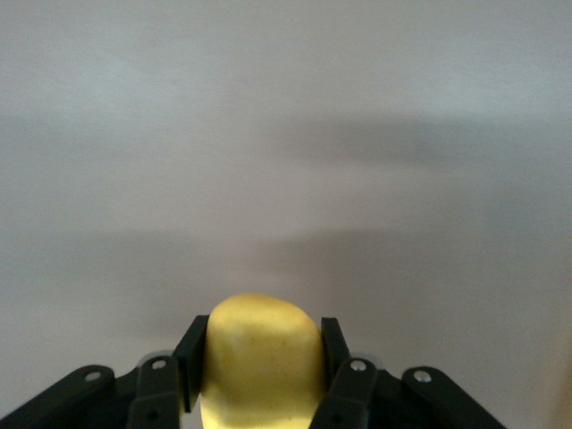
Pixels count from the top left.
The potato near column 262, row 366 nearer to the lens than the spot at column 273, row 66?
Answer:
yes
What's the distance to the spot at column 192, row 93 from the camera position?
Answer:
about 237mm
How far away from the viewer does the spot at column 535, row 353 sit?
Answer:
about 298mm
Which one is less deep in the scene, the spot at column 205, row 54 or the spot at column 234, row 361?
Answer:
the spot at column 234, row 361
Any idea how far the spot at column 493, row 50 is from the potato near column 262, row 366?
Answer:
about 245mm
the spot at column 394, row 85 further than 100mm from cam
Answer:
yes
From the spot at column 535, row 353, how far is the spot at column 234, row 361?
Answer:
about 295mm
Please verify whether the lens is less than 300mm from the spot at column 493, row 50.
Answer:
yes
